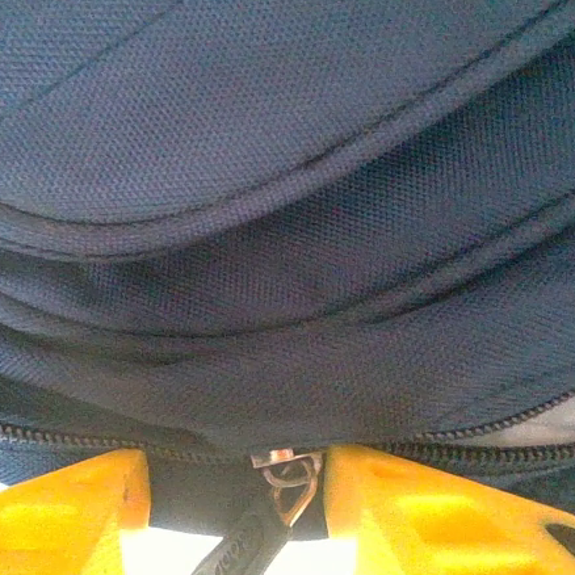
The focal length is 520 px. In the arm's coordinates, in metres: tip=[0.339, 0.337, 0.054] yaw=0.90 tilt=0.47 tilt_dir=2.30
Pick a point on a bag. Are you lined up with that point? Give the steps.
Bag: at (205, 217)
Going straight down, the gripper lands at: (238, 473)
Offset right in the picture: about -0.005 m
Offset up in the picture: about 0.043 m
Picture right, in the arm's axes = (cos(yaw), sin(yaw)) = (cos(0.90), sin(0.90)) = (0.622, 0.783)
Picture up, in the arm's axes = (-sin(yaw), cos(yaw)) = (-0.783, 0.622)
Move = offset right * picture right + offset up * picture up = -0.005 * (0.622, 0.783) + 0.043 * (-0.783, 0.622) = (-0.037, 0.023) m
New position = tip + move = (0.339, 0.337) + (-0.037, 0.023) = (0.302, 0.360) m
Length of the move = sqrt((-0.037)^2 + 0.023^2) = 0.044 m
Lined up (within 0.02 m)? 0.044 >= 0.02, so no
